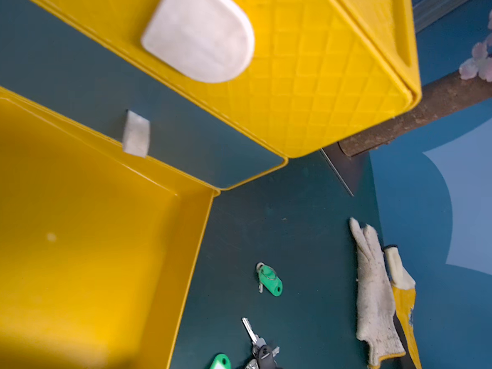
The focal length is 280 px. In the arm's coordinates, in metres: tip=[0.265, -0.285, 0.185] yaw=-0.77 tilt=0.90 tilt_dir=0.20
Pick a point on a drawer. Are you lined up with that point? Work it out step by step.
Drawer: at (9, 226)
Where the gripper would land if it went straight down: (90, 317)
Gap right in the picture ≈ -0.063 m
Gap up in the picture ≈ 0.065 m
Picture right, in the arm's axes = (cos(yaw), sin(yaw)) = (cos(-0.77), sin(-0.77)) = (0.718, -0.696)
Picture up, in the arm's axes = (-sin(yaw), cos(yaw)) = (0.696, 0.718)
Move = gap right × picture right + gap up × picture up = -0.063 × (0.718, -0.696) + 0.065 × (0.696, 0.718) = (0.000, 0.091) m
Goal = tip + move = (0.265, -0.285) + (0.000, 0.091) = (0.265, -0.194) m
Distance to move = √(0.000² + 0.091²) = 0.091 m
Lined up (within 0.02 m)? 0.091 ≥ 0.02, so no
